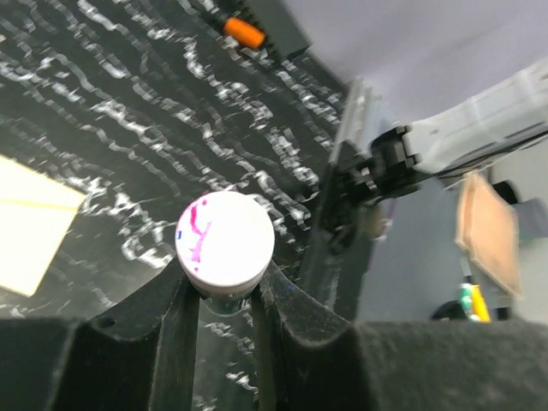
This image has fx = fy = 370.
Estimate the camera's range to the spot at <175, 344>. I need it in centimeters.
8.1 centimeters or so.
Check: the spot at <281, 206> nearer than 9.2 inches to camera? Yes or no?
No
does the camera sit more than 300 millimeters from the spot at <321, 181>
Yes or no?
Yes
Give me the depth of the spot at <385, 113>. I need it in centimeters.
Maybe 82.8 centimeters.
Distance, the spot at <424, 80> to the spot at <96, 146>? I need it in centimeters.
Straight line: 64.9 centimeters.
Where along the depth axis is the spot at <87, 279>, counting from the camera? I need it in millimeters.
About 340 millimeters.
